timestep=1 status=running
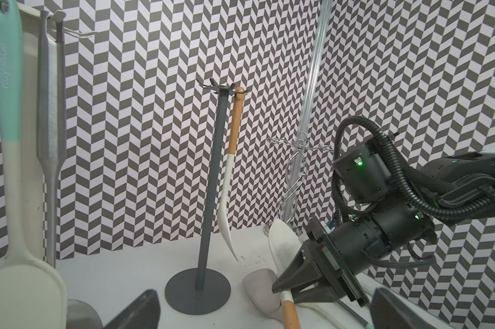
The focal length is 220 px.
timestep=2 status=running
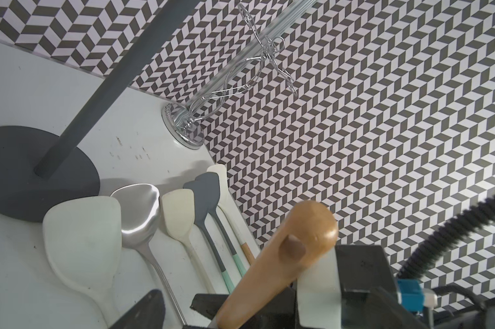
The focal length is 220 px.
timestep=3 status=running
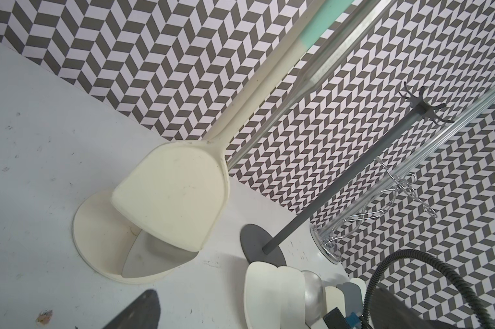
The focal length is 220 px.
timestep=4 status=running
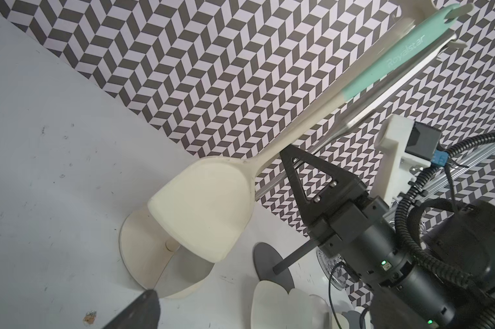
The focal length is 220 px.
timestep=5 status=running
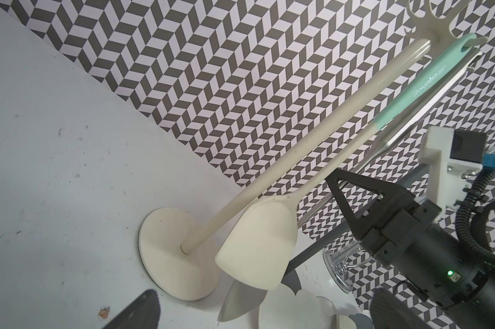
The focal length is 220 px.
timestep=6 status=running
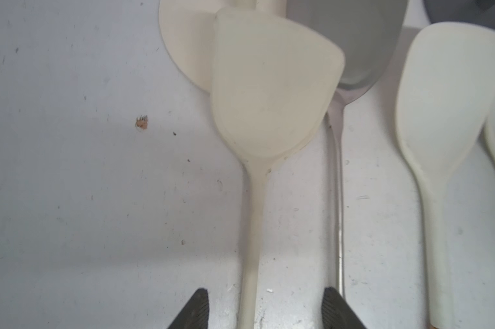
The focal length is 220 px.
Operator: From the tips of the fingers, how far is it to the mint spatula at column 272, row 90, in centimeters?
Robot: 13.2
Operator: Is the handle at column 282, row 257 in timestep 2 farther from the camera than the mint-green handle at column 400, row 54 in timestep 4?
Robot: no
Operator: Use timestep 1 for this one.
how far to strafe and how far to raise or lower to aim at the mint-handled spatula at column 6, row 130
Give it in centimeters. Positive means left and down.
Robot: [+22.0, -3.1]
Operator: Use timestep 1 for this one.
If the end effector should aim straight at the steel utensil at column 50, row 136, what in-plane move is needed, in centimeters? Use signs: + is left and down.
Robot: [+20.1, -1.9]
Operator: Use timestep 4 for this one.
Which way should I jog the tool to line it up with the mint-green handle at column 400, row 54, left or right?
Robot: right
